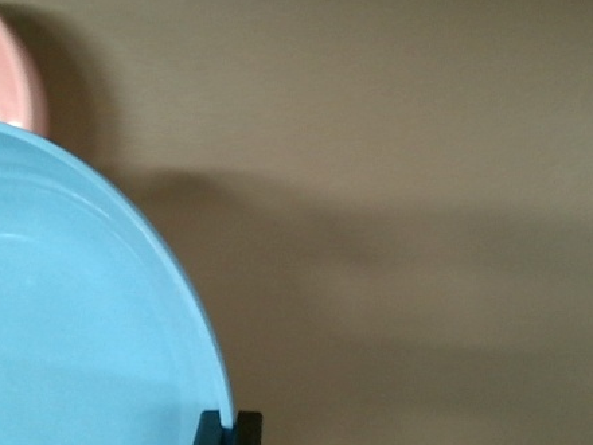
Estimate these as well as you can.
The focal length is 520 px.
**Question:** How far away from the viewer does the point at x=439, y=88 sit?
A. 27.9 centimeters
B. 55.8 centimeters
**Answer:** A

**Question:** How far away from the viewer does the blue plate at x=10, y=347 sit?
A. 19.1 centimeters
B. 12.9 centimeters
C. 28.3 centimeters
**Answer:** A

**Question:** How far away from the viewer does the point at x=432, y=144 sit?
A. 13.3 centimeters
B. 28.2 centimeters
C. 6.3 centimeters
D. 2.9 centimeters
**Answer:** B

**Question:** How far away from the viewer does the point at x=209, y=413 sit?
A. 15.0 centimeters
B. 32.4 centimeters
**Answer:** A

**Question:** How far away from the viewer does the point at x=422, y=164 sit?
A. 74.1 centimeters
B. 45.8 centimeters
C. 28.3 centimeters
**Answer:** C

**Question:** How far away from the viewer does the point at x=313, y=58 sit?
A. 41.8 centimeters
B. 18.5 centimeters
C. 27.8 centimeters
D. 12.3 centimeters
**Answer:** C

